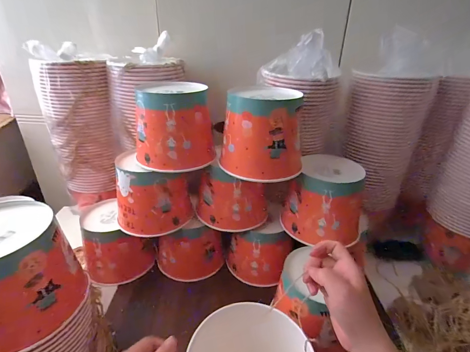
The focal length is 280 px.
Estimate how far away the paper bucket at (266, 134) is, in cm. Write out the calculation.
Endpoints: (261, 86), (261, 182)
Actual size ≈ 17.1 cm
Size in the image = 182 - 86 = 96 px
Depth = focal length · actual size / size in the image = 280 · 17.1 / 96 = 49.9 cm
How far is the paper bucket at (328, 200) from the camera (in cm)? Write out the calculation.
Endpoints: (312, 154), (312, 245)
Actual size ≈ 18.5 cm
Size in the image = 245 - 154 = 91 px
Depth = focal length · actual size / size in the image = 280 · 18.5 / 91 = 56.9 cm
